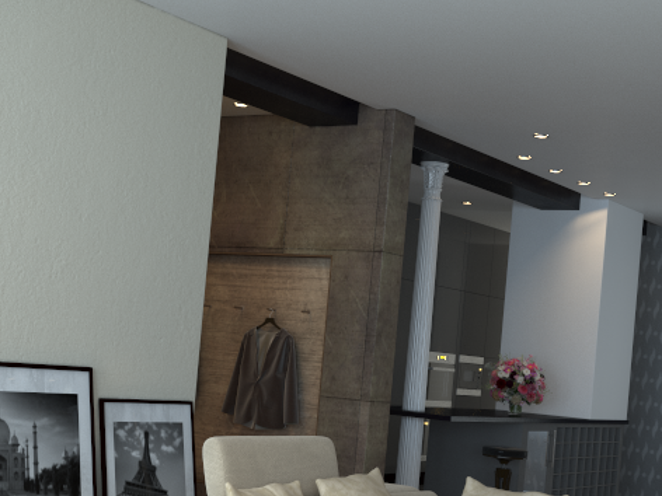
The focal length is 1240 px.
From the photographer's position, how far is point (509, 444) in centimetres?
1038

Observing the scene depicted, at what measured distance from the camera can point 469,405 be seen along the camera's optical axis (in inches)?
560

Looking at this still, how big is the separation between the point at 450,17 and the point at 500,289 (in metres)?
8.90

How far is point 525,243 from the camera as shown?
39.5ft

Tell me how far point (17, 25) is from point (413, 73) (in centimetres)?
251

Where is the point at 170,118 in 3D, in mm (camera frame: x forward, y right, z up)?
(6601, -839, 675)

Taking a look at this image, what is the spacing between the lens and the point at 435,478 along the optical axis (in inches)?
423

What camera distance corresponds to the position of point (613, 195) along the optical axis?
11.3 m

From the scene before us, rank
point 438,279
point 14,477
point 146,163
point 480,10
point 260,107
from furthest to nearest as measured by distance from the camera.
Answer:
point 438,279, point 260,107, point 146,163, point 480,10, point 14,477

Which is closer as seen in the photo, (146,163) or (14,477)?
(14,477)

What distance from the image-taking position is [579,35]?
627 cm

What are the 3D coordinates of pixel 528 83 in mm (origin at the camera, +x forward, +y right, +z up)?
(7367, 1159, 964)

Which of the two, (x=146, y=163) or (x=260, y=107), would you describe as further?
(x=260, y=107)

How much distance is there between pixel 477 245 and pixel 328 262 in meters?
5.84

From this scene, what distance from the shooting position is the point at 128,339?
636cm

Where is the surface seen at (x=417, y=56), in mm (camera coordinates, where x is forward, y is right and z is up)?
(6990, 481, 1058)

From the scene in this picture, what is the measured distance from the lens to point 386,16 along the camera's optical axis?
6249mm

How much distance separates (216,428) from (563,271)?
421 centimetres

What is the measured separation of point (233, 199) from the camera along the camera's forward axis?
9.12 m

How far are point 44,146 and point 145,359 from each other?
4.13 feet

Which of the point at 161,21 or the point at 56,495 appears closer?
the point at 56,495

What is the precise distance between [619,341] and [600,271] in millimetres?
837

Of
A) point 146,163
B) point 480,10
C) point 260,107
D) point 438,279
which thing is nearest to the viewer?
point 480,10
